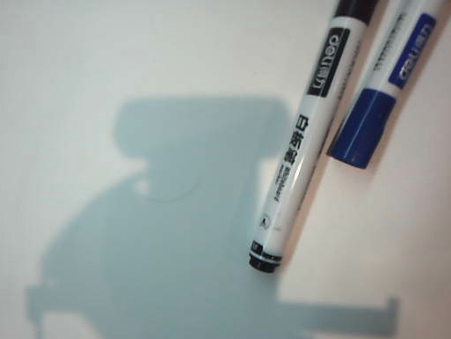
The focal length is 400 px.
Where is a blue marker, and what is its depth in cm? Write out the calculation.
Location: (361, 129)
Edge pixels: (371, 69), (404, 86)
Size in pixels = √((404 - 371)² + (86 - 69)²) = 37 px
Physical size ≈ 1.5 cm
Depth = focal length · physical size / size in pixels = 400 · 1.5 / 37 = 16.2 cm
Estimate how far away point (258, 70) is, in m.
0.18
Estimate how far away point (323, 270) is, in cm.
19.1
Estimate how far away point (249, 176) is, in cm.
19.2
